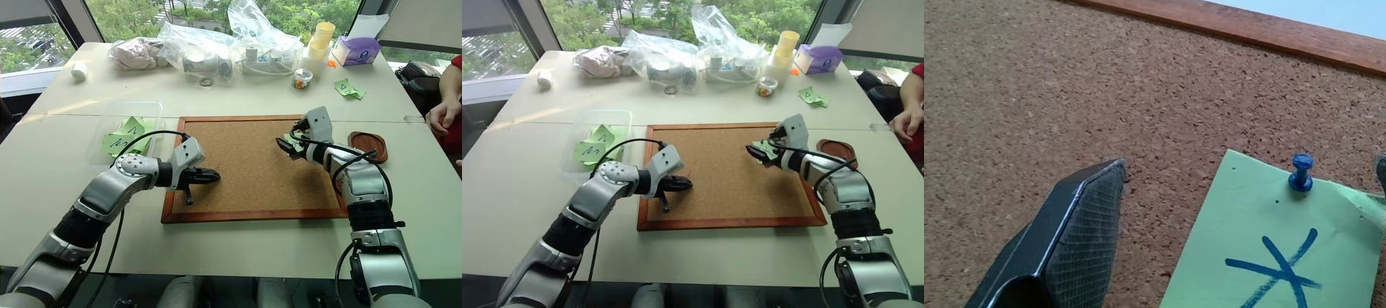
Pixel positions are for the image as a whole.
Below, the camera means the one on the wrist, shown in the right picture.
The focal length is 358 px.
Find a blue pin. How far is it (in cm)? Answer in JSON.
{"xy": [1302, 173], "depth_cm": 10.8}
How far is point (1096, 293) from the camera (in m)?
0.076
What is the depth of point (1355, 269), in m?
0.099
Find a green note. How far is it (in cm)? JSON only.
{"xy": [1277, 283], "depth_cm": 9.9}
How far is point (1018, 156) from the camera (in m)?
0.127
